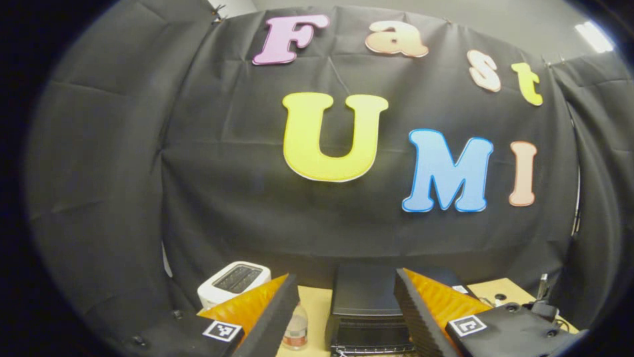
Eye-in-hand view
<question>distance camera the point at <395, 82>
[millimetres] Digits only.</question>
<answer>645</answer>
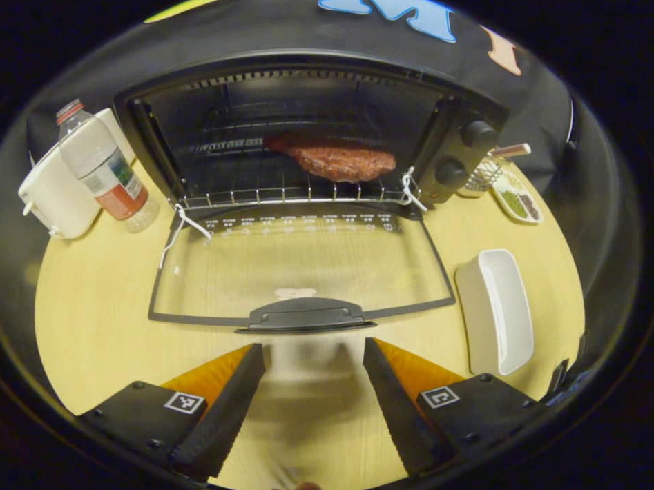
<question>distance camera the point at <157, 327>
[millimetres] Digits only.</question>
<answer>158</answer>
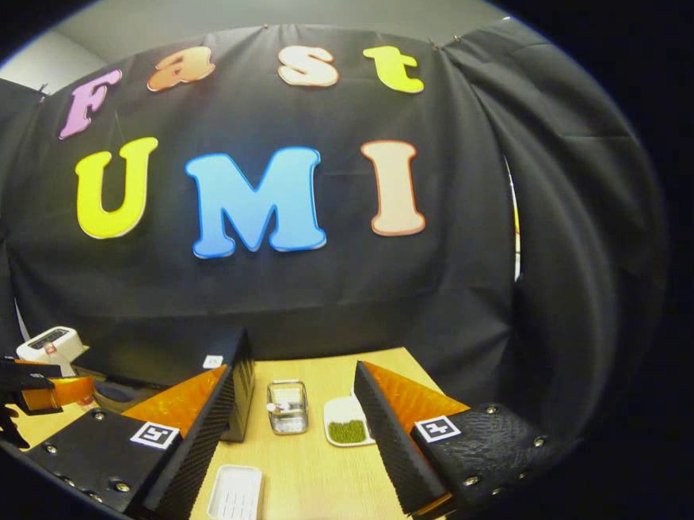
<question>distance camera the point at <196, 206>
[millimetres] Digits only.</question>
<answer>537</answer>
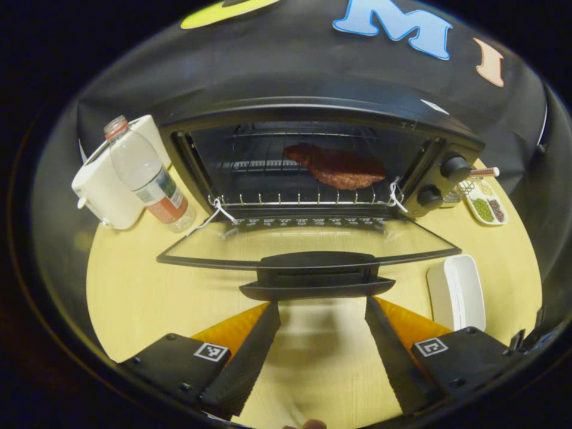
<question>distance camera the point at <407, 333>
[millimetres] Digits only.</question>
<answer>70</answer>
